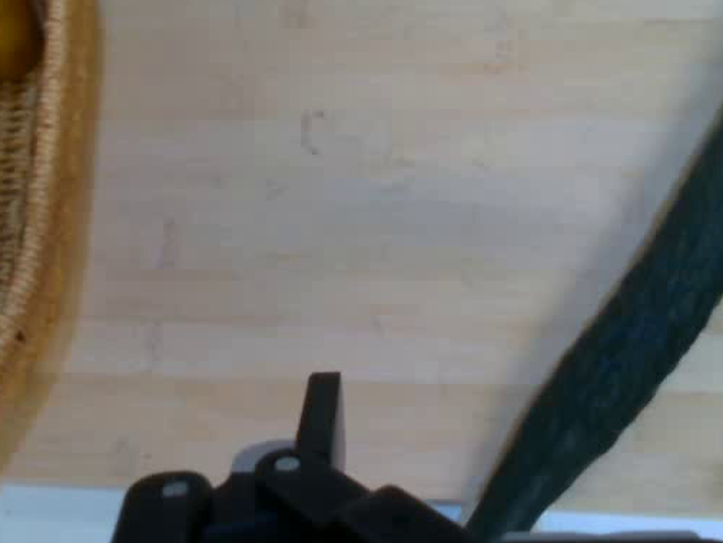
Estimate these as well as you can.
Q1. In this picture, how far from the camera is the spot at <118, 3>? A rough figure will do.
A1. Its depth is about 0.43 m.

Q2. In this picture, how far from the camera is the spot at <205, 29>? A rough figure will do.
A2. Its depth is about 0.42 m.

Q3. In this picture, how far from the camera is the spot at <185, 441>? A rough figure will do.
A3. Its depth is about 0.36 m.

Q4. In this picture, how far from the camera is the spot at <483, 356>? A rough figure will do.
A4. Its depth is about 0.35 m.

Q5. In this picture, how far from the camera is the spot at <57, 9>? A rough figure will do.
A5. Its depth is about 0.33 m.

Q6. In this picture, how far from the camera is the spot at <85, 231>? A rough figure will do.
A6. Its depth is about 0.40 m.

